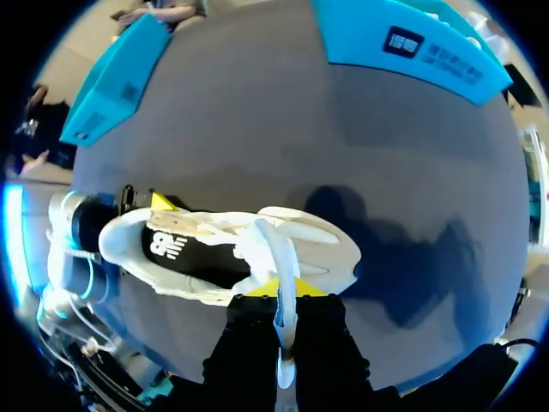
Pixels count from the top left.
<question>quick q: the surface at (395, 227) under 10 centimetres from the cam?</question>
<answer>no</answer>
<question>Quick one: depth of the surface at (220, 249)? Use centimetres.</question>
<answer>Around 19.0 centimetres.</answer>
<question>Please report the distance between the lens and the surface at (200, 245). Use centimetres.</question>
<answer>About 18.9 centimetres from the camera.</answer>
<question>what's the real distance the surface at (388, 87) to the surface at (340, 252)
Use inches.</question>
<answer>Roughly 9.9 inches.</answer>
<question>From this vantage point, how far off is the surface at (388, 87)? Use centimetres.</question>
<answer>Depth: 19.4 centimetres.</answer>
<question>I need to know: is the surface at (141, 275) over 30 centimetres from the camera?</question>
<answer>no</answer>
